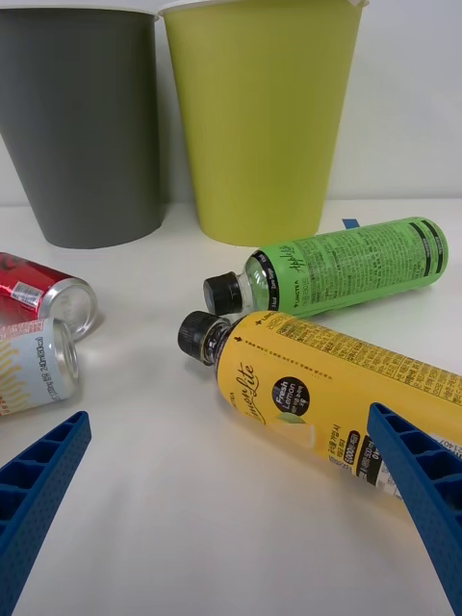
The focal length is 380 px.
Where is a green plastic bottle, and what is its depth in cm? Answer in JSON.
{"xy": [352, 265], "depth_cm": 28.9}
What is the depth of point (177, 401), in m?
0.245
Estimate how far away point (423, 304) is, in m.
0.330
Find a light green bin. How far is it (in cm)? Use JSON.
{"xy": [263, 115], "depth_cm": 35.6}
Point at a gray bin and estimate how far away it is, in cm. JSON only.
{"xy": [82, 125], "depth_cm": 37.8}
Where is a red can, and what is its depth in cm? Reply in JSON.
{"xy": [39, 288], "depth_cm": 28.0}
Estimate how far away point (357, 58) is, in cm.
47.8
